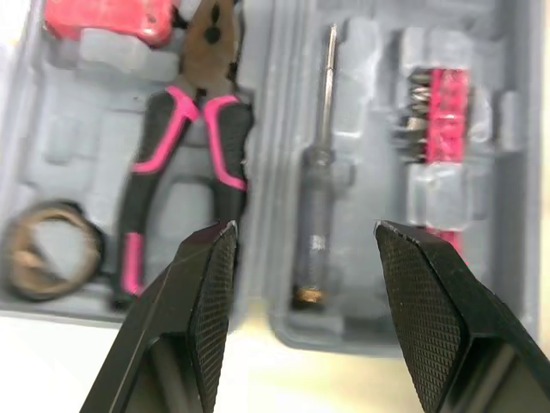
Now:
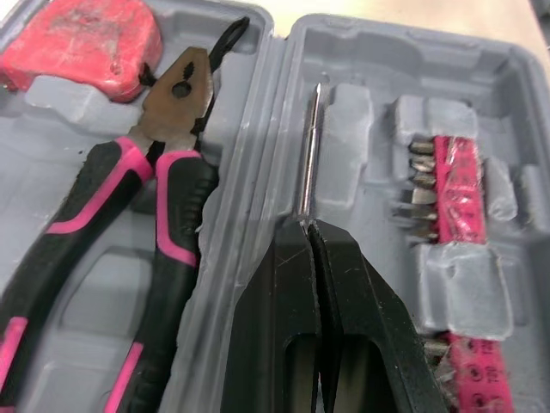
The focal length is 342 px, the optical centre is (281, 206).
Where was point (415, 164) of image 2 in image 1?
[413, 95]
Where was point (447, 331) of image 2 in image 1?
[424, 226]
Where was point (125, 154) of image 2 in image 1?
[178, 104]
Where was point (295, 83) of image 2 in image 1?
[311, 21]
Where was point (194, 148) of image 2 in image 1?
[231, 92]
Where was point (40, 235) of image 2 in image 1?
[128, 173]
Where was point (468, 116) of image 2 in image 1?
[464, 47]
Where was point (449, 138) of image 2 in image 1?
[444, 71]
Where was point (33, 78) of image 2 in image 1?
[80, 31]
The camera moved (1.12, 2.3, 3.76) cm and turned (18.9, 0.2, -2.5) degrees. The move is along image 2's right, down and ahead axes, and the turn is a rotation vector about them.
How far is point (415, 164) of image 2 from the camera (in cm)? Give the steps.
In image 1: (413, 95)
Lens distortion: small
Corrected for the turn = (413, 95) rotated by (-18.9, -0.2, 2.5) degrees = (408, 217)
Parallax in y = 217 - 164 = 53 px
Pixels from centre = 217 - 206 = 11 px
Depth = (focal length * move down - pixels from centre * move ahead) / parallax = (342 * 2.3 - 11 * 3.76) / 53 = (786.6 - 41.36) / 53 = 745.24 / 53 = 14.1 cm
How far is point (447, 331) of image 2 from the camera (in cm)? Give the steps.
In image 1: (424, 226)
Lens distortion: small
Corrected for the turn = (424, 226) rotated by (-18.9, -0.2, 2.5) degrees = (431, 353)
Parallax in y = 353 - 331 = 22 px
Pixels from centre = 353 - 206 = 147 px
Depth = (focal length * move down - pixels from centre * move ahead) / parallax = (342 * 2.3 - 147 * 3.76) / 22 = (786.6 - 552.72) / 22 = 233.88 / 22 = 10.6 cm
